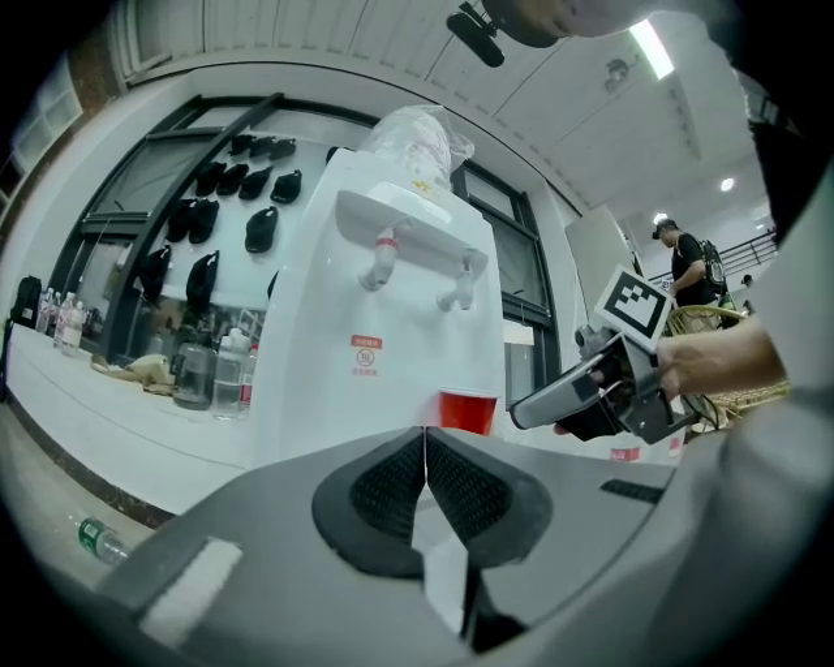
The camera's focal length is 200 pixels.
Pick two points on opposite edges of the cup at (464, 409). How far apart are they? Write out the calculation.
Real size: about 6.3 cm
Edges: (439, 404), (491, 415)
Size in pixels = sqrt((491 - 439)^2 + (415 - 404)^2) = 53 px
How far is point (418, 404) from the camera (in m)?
0.22
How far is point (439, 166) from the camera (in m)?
0.36
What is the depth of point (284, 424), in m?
0.13
